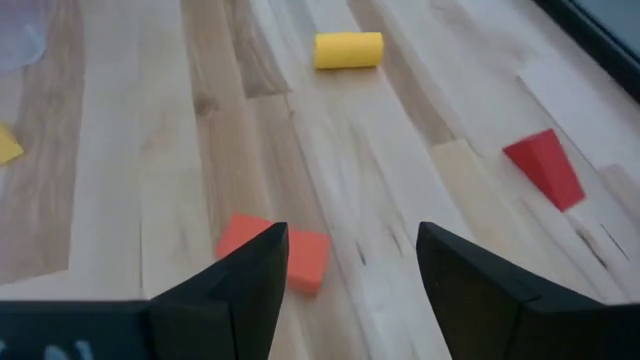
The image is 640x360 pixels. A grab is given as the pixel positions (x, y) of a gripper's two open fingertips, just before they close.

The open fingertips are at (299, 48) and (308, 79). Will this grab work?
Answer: No

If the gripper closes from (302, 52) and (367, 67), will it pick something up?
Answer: No

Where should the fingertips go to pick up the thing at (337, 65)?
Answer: [[302, 56], [390, 58]]

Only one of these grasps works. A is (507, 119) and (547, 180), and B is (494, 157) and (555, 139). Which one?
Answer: B

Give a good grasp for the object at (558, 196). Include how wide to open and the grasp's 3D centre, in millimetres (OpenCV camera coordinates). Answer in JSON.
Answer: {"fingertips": [[516, 182], [570, 153]], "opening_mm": 62, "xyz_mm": [175, -12, 255]}

